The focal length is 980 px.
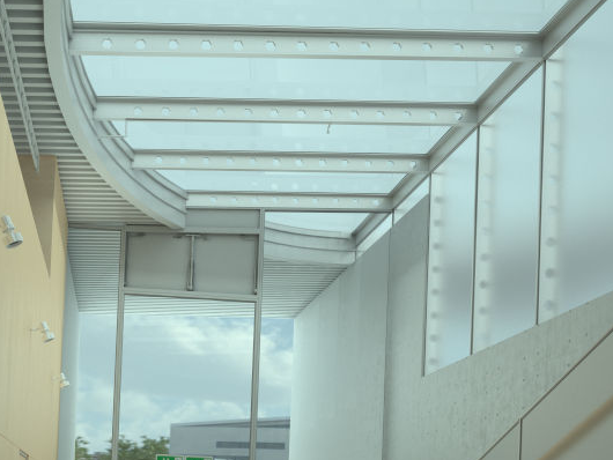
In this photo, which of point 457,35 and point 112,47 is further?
point 457,35

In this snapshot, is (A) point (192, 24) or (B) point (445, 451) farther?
(B) point (445, 451)

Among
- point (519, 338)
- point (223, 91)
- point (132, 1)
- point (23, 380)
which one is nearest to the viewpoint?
point (23, 380)

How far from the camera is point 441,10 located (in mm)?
9824

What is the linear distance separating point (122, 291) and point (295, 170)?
3031 millimetres

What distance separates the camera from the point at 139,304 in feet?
46.4

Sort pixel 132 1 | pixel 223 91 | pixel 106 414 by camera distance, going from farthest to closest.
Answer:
pixel 106 414
pixel 223 91
pixel 132 1

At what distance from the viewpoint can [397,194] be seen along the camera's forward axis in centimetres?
1506

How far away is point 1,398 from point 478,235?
21.1 ft

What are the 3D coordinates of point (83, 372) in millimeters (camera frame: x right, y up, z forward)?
(-3139, -1951, 13730)

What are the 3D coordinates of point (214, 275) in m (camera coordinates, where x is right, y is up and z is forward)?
(-1.33, -0.65, 14.53)

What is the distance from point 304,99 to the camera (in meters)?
11.6

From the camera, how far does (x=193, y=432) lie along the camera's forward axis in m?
13.8

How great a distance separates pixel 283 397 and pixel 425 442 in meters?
2.58

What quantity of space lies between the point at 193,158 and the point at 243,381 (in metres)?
3.23

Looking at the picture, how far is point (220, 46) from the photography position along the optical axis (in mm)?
9831

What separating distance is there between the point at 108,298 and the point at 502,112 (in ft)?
19.6

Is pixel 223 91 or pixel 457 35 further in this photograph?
pixel 223 91

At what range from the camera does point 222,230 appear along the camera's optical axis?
14.7 meters

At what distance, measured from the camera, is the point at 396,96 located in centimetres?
1169

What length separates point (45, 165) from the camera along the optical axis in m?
11.4

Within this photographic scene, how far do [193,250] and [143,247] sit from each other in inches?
28.3

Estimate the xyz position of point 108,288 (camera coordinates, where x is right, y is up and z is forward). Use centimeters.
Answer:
(-282, -80, 1414)
